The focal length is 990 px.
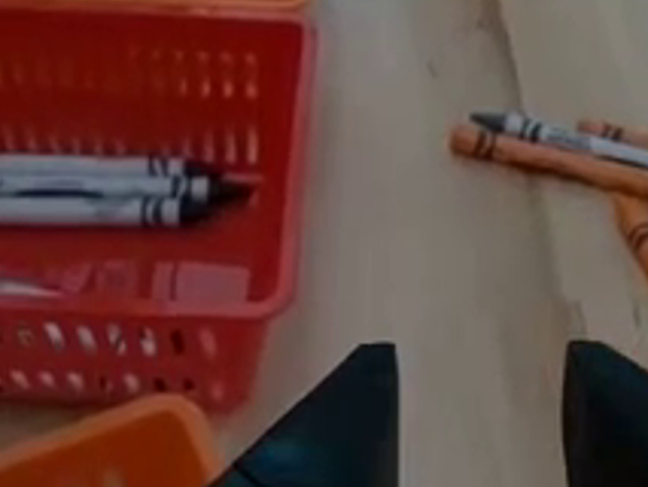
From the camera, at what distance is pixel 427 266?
0.302 m

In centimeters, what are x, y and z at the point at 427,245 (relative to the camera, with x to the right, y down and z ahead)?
(3.3, 0.0, 30.8)

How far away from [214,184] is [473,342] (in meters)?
0.094

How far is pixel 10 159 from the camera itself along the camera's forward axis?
1.033ft

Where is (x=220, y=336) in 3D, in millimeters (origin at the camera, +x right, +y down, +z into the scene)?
(-23, 21, 229)

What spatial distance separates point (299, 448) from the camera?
0.260ft

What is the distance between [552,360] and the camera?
0.913ft

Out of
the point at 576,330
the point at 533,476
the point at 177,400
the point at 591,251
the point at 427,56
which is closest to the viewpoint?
the point at 177,400

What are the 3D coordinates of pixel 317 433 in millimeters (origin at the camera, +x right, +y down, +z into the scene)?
(0, 16, 82)

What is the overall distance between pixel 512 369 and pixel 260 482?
21.2cm

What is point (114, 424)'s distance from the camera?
197 mm

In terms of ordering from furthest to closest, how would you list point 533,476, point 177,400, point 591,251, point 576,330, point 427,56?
point 427,56
point 591,251
point 576,330
point 533,476
point 177,400

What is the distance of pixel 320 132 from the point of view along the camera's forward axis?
0.344 m

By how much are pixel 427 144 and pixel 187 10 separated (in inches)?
3.77

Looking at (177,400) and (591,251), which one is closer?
(177,400)

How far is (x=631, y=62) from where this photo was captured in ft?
1.227

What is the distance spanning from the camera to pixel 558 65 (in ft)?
1.219

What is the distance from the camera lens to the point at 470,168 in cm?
33.1

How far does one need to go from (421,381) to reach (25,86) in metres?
0.150

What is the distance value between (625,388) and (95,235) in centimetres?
23.7

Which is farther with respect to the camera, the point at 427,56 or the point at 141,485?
the point at 427,56

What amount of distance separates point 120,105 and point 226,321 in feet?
0.384

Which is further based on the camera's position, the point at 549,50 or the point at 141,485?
the point at 549,50
